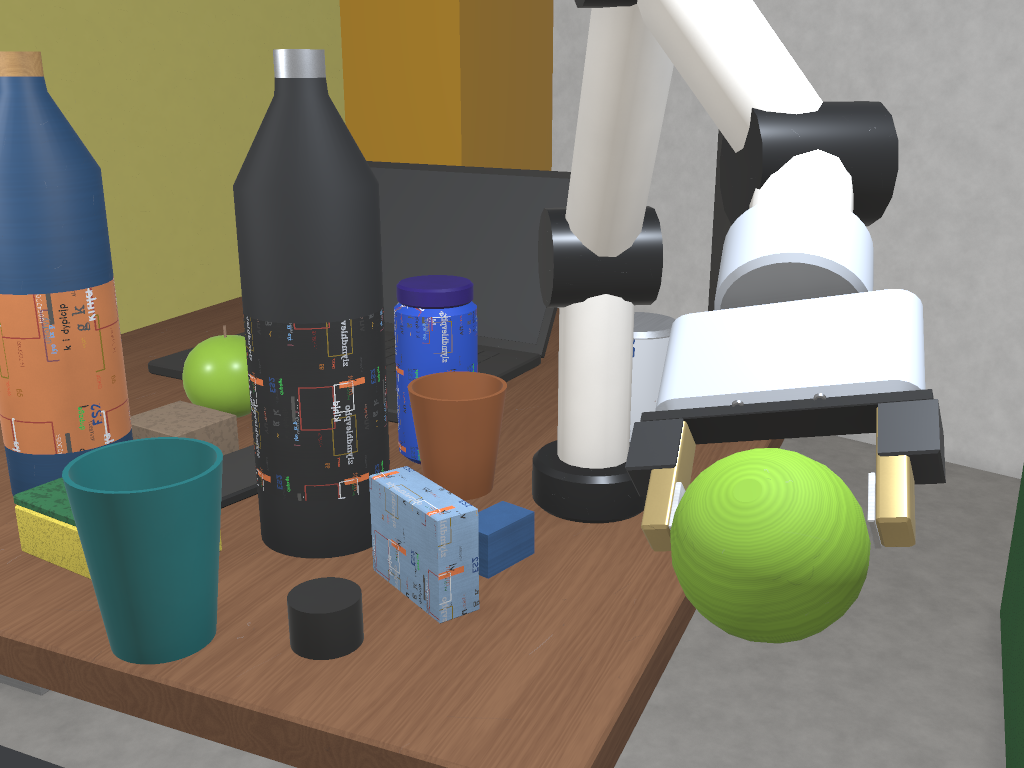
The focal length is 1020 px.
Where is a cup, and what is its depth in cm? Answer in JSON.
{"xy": [458, 429], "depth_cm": 71.6}
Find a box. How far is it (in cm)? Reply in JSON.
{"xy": [425, 542], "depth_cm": 57.3}
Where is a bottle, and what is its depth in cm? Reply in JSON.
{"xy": [312, 317], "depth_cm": 60.7}
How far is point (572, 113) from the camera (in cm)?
381.4
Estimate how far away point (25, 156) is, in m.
0.667
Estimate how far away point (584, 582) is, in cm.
62.3
